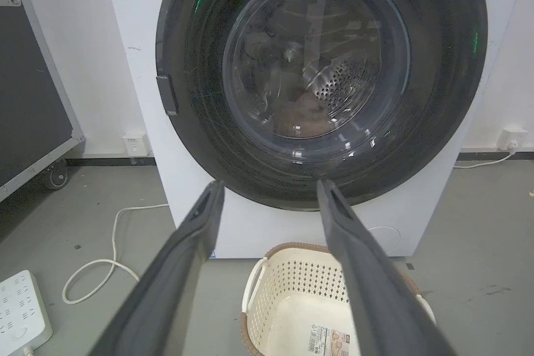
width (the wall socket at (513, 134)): 11 centimetres
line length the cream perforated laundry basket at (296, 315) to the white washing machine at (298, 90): 49 centimetres
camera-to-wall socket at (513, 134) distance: 102 centimetres
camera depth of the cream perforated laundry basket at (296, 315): 55 centimetres
